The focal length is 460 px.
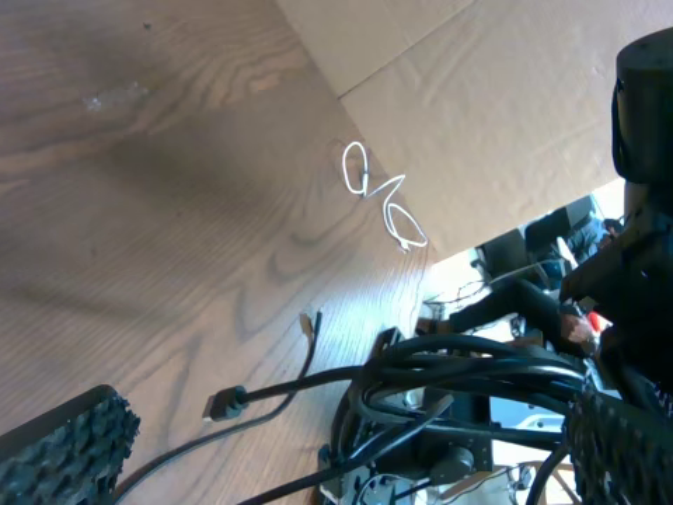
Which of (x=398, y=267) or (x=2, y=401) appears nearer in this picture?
(x=2, y=401)

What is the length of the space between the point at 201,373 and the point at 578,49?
762 millimetres

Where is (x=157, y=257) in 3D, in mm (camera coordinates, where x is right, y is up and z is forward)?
(-161, -4, 415)

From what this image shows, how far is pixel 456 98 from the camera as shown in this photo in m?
0.83

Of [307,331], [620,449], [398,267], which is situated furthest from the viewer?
[398,267]

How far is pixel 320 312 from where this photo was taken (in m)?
0.57

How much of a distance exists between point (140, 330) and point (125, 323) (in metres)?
0.01

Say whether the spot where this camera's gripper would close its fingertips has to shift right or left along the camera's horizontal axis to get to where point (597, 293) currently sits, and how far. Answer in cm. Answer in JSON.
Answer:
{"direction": "right", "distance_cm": 12.2}

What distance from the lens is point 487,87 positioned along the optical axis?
2.647 feet

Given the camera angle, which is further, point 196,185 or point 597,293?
point 196,185

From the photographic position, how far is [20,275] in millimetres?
318

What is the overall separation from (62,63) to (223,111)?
195mm

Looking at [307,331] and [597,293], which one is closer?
[597,293]

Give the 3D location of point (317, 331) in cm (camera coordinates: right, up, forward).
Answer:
(-2.3, -9.6, 55.1)

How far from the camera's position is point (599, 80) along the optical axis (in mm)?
750

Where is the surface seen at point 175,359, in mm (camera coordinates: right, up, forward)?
(-135, -90, 387)

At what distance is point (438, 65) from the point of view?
0.81 metres

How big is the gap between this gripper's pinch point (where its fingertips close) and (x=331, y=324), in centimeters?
48.9

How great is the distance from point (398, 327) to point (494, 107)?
44.0cm

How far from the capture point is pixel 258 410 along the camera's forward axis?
1.423 ft

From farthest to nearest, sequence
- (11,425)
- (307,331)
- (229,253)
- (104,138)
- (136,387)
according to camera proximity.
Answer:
(307,331), (229,253), (104,138), (136,387), (11,425)

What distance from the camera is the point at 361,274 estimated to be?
0.69m

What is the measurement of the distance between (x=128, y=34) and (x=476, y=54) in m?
0.56

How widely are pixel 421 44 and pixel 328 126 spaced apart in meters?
0.22

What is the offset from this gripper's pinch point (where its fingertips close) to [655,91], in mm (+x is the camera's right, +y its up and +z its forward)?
(155, 113, 122)

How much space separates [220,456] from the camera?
382 millimetres

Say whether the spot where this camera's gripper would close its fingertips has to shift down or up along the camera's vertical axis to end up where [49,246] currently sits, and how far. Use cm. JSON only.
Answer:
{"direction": "up", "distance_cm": 3.9}
